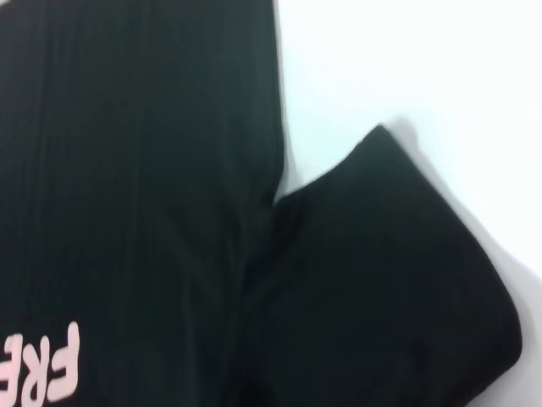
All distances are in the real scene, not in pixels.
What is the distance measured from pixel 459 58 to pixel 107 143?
280 millimetres

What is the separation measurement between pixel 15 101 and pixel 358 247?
0.47m

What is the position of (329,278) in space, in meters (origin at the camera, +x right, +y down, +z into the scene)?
(0.025, 0.035, 0.242)

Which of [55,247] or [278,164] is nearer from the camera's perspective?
[278,164]

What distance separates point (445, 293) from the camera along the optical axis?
0.679 ft

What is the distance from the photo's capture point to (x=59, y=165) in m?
0.45

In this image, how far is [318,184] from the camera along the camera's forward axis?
0.26 m

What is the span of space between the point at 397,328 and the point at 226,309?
0.323 feet

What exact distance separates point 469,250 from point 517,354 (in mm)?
42

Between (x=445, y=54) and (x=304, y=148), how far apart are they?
0.08 m

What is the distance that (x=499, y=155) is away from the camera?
0.696 ft

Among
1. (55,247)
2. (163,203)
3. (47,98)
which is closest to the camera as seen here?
(163,203)

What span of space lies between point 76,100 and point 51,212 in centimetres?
10.7

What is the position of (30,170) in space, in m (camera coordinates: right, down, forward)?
(-0.229, -0.033, 0.483)

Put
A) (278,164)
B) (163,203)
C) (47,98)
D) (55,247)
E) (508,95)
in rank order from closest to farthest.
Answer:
(508,95)
(278,164)
(163,203)
(55,247)
(47,98)

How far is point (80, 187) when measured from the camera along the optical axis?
415 millimetres

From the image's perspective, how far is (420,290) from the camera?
21.4 centimetres

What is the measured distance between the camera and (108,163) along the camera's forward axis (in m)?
0.40

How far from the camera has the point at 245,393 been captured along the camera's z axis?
254mm

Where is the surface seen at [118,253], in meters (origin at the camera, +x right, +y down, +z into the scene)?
(-0.108, 0.033, 0.354)

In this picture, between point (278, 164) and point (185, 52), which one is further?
point (185, 52)

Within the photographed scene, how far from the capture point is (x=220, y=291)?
11.10 inches
